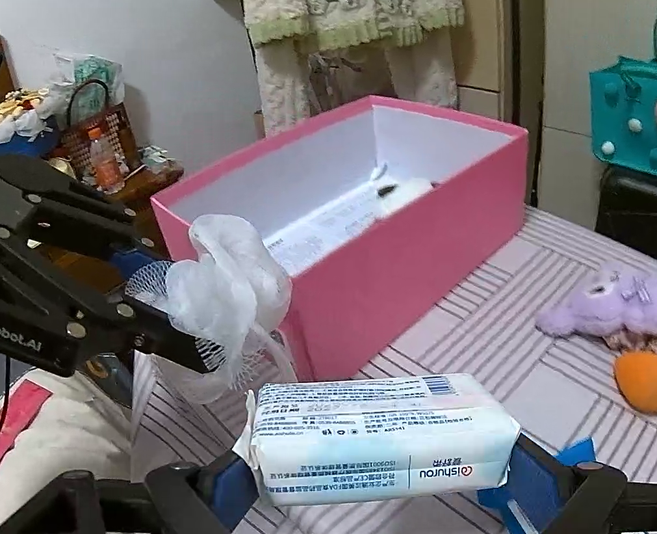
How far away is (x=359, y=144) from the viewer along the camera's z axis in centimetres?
55.3

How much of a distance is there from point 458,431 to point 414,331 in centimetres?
25.9

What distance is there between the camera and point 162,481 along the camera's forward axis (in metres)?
0.09

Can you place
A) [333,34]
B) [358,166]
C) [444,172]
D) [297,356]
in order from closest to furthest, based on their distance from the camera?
[297,356] → [444,172] → [358,166] → [333,34]

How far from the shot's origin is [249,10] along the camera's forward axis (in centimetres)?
92.1

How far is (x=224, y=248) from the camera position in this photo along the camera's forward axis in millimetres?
201

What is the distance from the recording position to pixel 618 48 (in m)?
0.84

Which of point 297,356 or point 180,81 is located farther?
point 180,81

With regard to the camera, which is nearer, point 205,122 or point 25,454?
point 25,454

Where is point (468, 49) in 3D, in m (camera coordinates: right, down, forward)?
(0.372, -0.626, 1.230)

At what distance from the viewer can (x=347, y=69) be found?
148.9 cm

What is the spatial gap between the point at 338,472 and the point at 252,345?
0.09m

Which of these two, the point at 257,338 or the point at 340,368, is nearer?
the point at 257,338

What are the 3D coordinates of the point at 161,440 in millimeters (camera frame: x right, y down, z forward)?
(-127, 124, 329)

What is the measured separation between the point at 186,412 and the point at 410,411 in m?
0.26

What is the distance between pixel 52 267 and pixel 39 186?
68 millimetres

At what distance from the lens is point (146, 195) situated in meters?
1.16

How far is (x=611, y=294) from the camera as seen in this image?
1.024ft

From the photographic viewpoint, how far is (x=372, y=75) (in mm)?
1451

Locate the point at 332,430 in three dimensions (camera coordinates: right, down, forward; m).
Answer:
(0.001, 0.042, 0.120)

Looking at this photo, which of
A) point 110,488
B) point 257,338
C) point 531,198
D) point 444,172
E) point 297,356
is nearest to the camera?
point 110,488

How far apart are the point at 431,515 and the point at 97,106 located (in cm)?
136.1

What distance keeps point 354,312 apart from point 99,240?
173 mm
